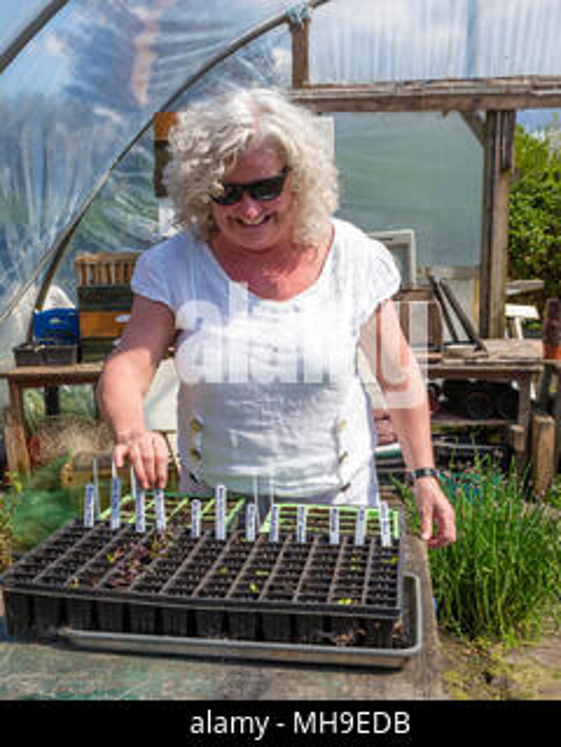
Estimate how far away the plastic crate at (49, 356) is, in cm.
510.2
